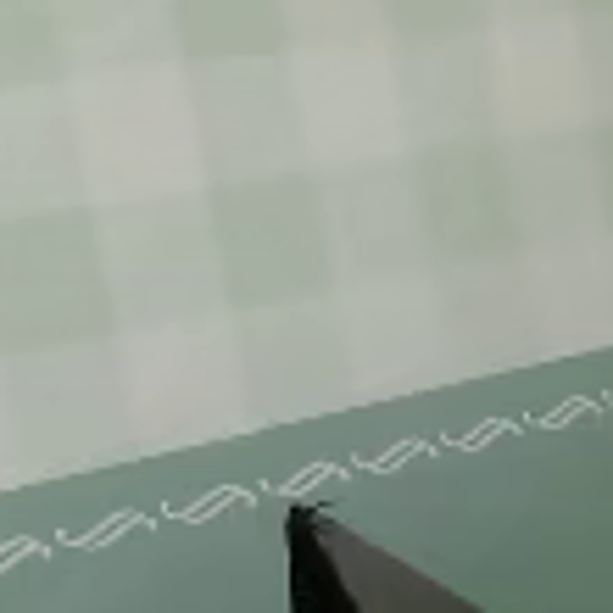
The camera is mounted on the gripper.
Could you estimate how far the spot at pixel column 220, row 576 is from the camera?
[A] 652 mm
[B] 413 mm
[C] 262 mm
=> [B]
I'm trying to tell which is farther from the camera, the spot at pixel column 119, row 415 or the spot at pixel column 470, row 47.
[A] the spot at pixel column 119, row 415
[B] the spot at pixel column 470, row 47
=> [B]
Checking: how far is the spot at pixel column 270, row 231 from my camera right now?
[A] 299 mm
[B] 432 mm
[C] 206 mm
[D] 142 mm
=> [B]
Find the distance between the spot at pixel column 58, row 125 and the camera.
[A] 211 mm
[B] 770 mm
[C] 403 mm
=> [C]
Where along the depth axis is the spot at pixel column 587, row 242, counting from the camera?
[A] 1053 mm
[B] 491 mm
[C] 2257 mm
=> [B]
